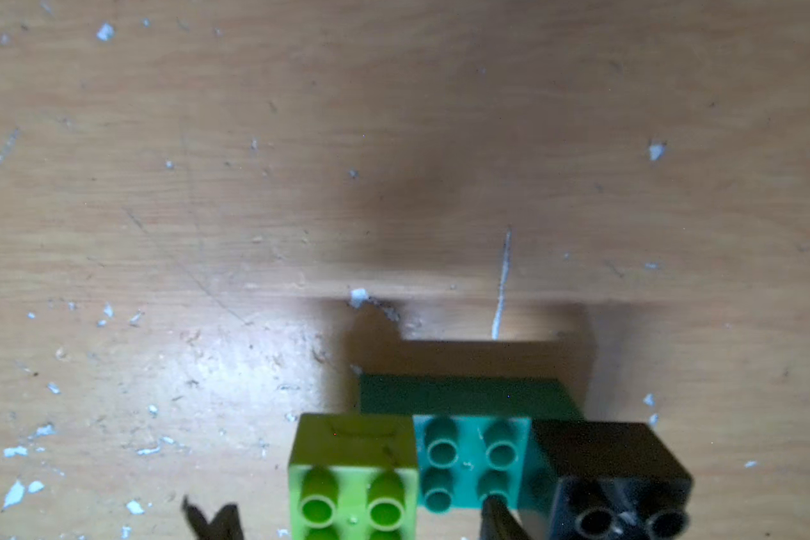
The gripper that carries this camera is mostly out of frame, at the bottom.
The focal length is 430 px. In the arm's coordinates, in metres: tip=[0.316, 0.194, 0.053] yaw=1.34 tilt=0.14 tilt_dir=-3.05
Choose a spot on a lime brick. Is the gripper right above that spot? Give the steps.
Lime brick: pixel (353, 499)
Where the gripper would land: (353, 515)
Offset right in the picture ≈ 0.000 m
Offset up in the picture ≈ 0.004 m
Picture right, in the arm's axes = (cos(yaw), sin(yaw)) = (cos(1.34), sin(1.34)) = (0.229, 0.973)
Picture up, in the arm's axes = (-sin(yaw), cos(yaw)) = (-0.973, 0.229)
Move = offset right × picture right + offset up × picture up = 0.000 × (0.229, 0.973) + 0.004 × (-0.973, 0.229) = (-0.004, 0.001) m
New position = tip + move = (0.316, 0.194) + (-0.004, 0.001) = (0.312, 0.195) m
Length of the move = √((-0.004)² + 0.001²) = 0.004 m
Lined up (within 0.02 m)? 0.004 < 0.02, so yes
